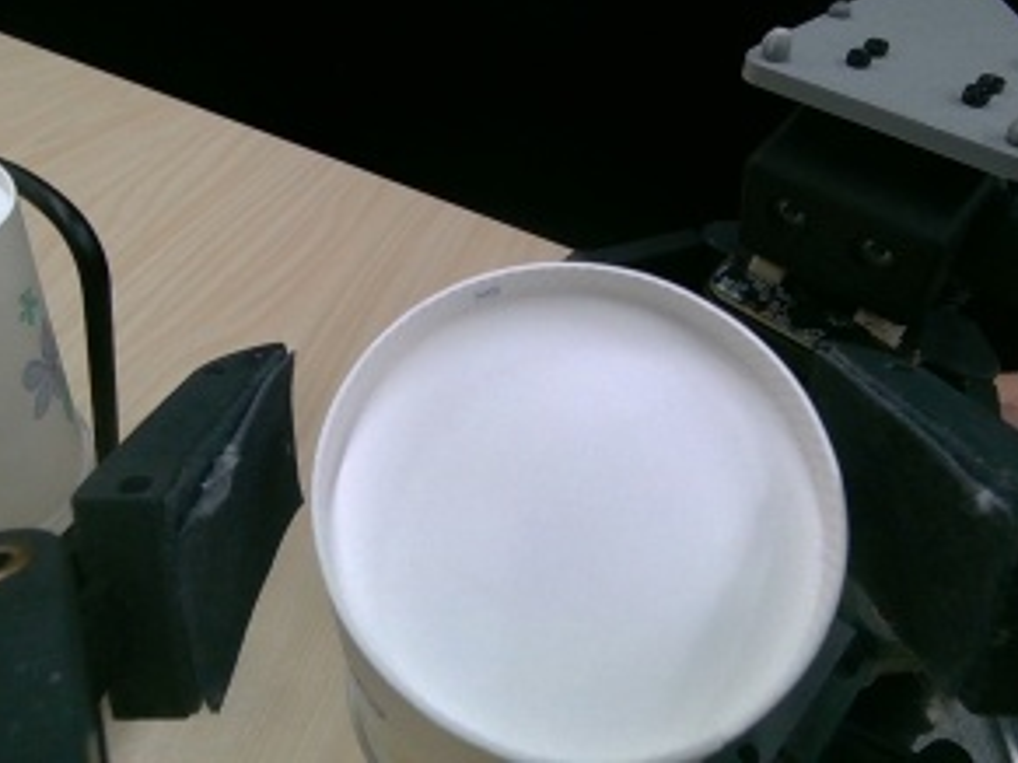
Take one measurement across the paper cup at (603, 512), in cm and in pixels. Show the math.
True span ≈ 5.2 cm
Opposite edges: (313, 512), (841, 512)
Apparent span = 841 - 313 = 528 px
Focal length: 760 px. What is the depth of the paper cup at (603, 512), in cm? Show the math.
Distance from the camera = focal length * true span / apparent span = 760 * 5.2 / 528 = 7.5 cm
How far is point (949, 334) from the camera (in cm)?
17.0
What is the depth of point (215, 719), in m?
0.223
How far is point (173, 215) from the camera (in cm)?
41.2
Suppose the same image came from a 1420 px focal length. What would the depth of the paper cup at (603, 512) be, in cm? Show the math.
Distance from the camera = focal length * true span / apparent span = 1420 * 5.2 / 528 = 14.0 cm
